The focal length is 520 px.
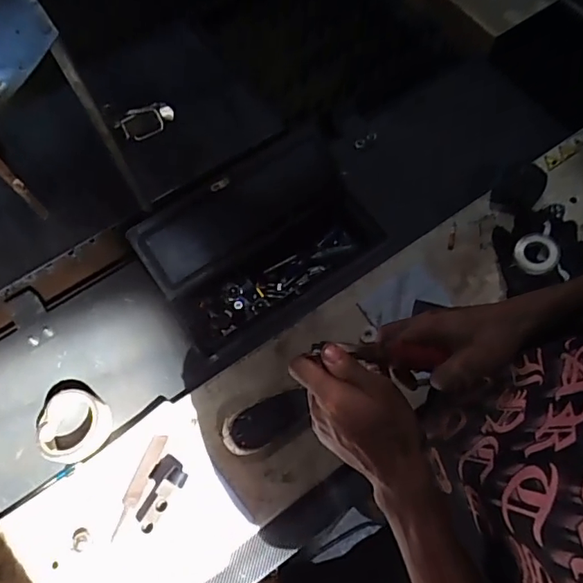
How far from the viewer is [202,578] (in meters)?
0.657

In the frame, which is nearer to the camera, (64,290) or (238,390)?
(238,390)

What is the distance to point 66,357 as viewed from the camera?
2.623ft

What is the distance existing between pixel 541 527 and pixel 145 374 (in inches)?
23.88

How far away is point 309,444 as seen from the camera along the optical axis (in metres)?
0.717

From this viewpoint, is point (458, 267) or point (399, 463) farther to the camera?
point (458, 267)

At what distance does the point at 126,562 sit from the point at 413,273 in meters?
0.563

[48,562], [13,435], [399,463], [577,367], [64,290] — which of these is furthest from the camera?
[64,290]

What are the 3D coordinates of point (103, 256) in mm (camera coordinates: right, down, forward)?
(-328, -61, 899)

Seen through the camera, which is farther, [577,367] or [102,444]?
[102,444]

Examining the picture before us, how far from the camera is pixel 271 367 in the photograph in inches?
29.55

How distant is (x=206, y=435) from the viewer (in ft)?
2.375

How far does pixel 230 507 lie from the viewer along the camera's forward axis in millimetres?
677

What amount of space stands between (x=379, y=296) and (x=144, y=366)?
37.7 centimetres

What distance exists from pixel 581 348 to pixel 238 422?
454mm

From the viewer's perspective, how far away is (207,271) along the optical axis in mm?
866

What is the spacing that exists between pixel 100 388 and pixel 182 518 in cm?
23.9

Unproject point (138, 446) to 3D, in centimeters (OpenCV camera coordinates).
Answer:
(-21.2, 21.5, 71.7)

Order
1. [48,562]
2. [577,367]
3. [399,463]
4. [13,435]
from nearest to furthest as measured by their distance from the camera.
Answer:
[577,367], [399,463], [48,562], [13,435]

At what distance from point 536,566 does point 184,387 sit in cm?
55.4

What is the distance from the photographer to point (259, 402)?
0.711 m

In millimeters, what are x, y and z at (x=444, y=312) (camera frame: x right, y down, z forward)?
(139, 19, 467)

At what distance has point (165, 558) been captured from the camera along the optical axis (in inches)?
25.67
